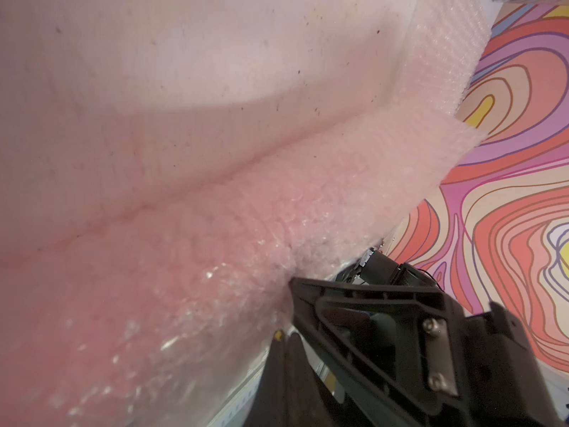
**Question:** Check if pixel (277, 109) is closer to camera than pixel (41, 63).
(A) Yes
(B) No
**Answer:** (B) No

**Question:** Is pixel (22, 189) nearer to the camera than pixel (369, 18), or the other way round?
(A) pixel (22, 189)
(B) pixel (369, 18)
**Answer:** (A) pixel (22, 189)

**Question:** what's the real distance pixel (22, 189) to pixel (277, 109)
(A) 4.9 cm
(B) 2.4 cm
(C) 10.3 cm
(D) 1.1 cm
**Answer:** (C) 10.3 cm

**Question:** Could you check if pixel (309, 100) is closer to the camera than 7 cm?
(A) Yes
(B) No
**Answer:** (B) No

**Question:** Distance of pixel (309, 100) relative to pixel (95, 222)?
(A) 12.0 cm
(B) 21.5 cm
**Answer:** (A) 12.0 cm

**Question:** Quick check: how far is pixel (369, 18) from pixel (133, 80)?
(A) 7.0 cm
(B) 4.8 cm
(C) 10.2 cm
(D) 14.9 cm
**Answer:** (D) 14.9 cm

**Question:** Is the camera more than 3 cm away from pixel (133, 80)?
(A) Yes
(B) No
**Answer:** (A) Yes

